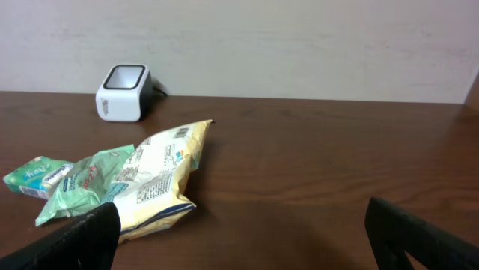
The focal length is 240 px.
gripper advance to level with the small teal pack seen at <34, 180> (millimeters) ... 180
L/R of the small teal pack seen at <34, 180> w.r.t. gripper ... left
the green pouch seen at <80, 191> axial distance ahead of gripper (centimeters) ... 15.1
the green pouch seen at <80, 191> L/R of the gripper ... left
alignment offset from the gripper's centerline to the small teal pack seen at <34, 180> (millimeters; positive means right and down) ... [-260, 110]
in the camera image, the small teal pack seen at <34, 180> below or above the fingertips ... above
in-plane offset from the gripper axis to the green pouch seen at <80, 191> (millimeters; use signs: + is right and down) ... [-181, 104]
